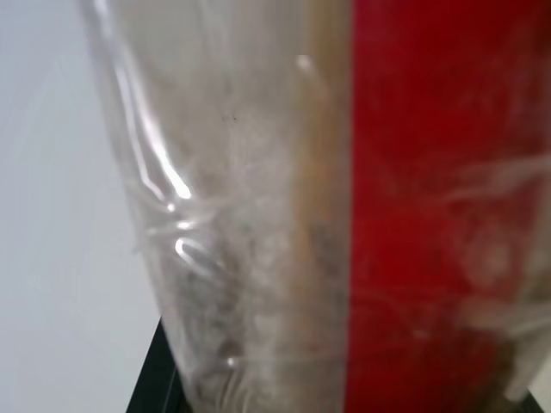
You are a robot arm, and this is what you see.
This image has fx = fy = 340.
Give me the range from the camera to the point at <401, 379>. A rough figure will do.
Looks like 7 centimeters.

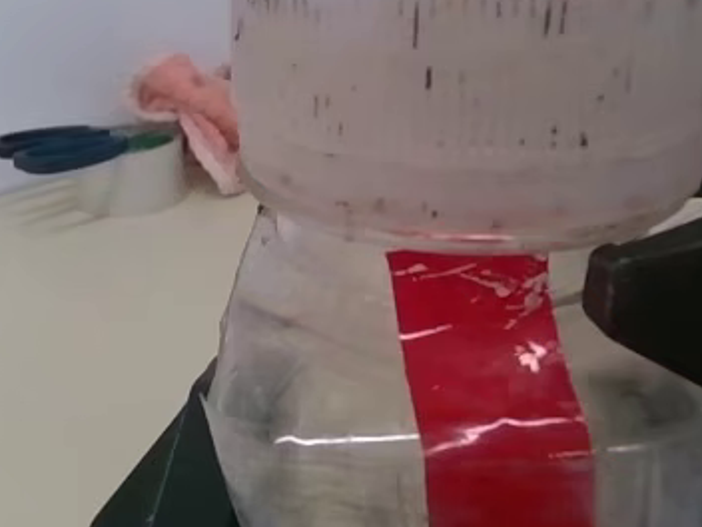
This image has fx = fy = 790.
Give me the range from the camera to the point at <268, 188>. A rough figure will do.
Looks like 7 centimeters.

